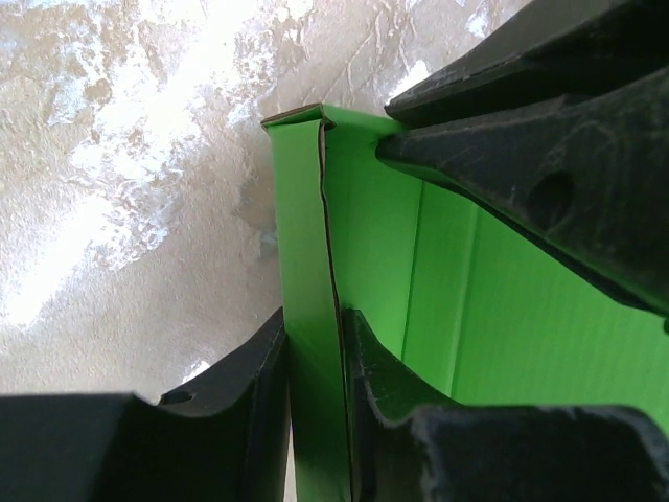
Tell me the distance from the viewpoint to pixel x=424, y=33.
15.3 centimetres.
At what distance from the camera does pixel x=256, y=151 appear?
14.6 centimetres.
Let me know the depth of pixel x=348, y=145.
12.4 centimetres.
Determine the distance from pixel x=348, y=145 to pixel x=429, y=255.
6.8 centimetres.
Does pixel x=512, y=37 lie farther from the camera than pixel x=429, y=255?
No.
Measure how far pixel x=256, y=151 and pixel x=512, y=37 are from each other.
9.5 centimetres.
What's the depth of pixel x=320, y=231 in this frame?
9.9 centimetres.
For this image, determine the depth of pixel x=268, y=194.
15.1 centimetres.
